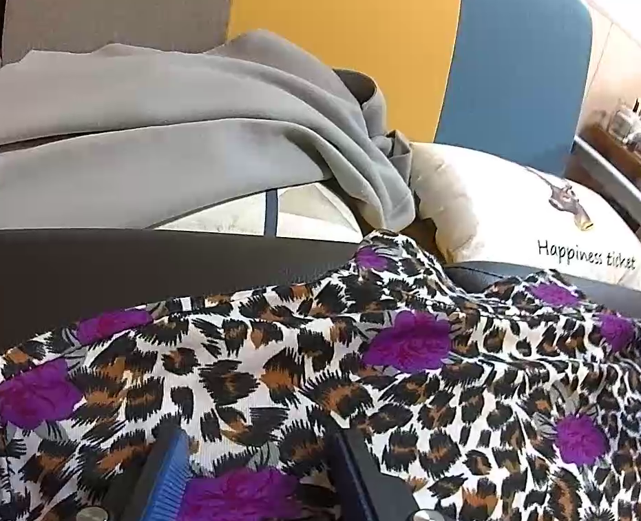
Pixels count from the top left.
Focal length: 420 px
<question>dist the point at (97, 391) to the point at (133, 353)? In inches, please. Reply in plain English.</question>
<answer>The distance of the point at (97, 391) from the point at (133, 353) is about 0.7 inches.</answer>
<question>how far is the point at (392, 314) from the point at (605, 440) in real life
In inches, please. Reply in plain English.</question>
<answer>Measured point to point, the point at (605, 440) and the point at (392, 314) are 5.4 inches apart.</answer>
<question>Give the depth of the point at (605, 440) relative to the camera. In inches, please. Reply in plain English.</question>
<answer>The point at (605, 440) appears at a camera distance of 6.6 inches.</answer>
<question>Identify whichever of the point at (599, 463) and the point at (379, 440) lies farther from the camera. Reply in plain English.</question>
<answer>Of the point at (599, 463) and the point at (379, 440), the more distant from the viewpoint is the point at (599, 463).</answer>
<question>In terms of depth, which comes first from the camera: the point at (392, 314) or the point at (463, 455)? Reply in plain English.</question>
<answer>Between the point at (463, 455) and the point at (392, 314), the nearer to the camera turns out to be the point at (463, 455).</answer>
<question>How distant is the point at (379, 440) from the point at (463, 455)? In inches, please. Reply in plain English.</question>
<answer>A string stretched from the point at (463, 455) to the point at (379, 440) would measure 1.5 inches.</answer>
